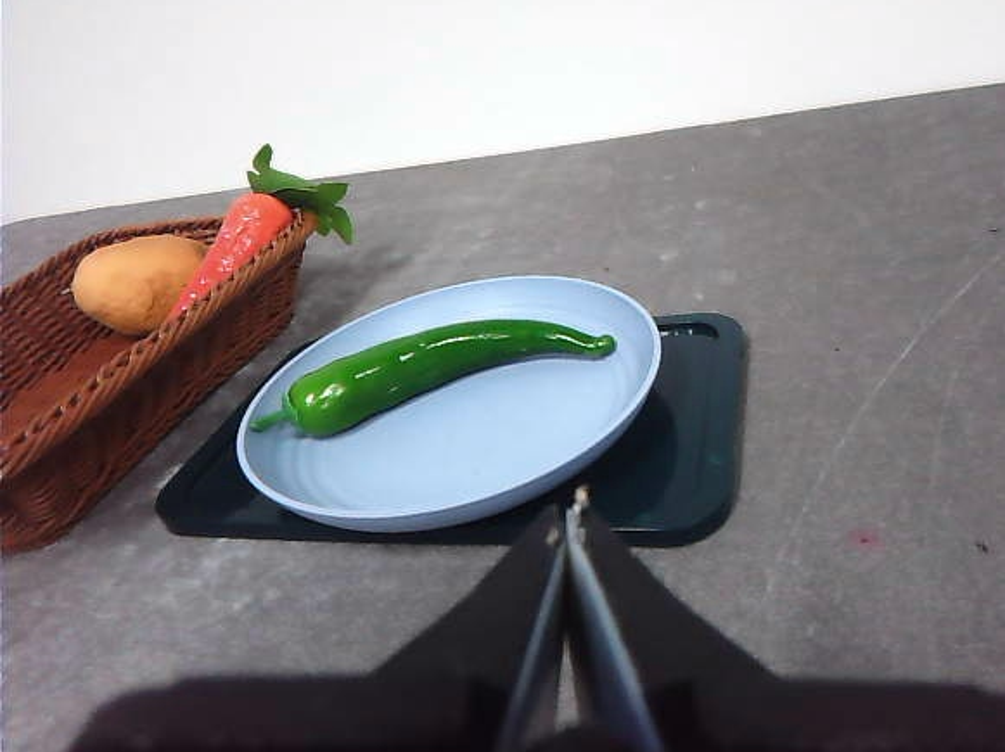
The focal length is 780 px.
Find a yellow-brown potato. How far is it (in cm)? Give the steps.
Location: (128, 282)
Opposite edges: (102, 321), (157, 235)
Size in pixels = √((157 - 102)² + (321 - 235)²) = 102 px
Real size ≈ 6.4 cm
Depth = focal length × real size / size in pixels = 780 × 6.4 / 102 = 48.9 cm
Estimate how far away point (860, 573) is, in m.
0.264
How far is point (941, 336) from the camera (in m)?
0.367
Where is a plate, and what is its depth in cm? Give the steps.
Location: (490, 439)
Opposite edges: (245, 474), (658, 336)
Size in pixels = √((658 - 245)² + (474 - 336)²) = 435 px
Real size ≈ 18.9 cm
Depth = focal length × real size / size in pixels = 780 × 18.9 / 435 = 33.9 cm
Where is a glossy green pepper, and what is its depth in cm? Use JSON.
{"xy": [367, 382], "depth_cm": 37.9}
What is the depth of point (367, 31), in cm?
73.1
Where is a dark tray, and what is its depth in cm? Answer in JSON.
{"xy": [663, 483], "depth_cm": 31.5}
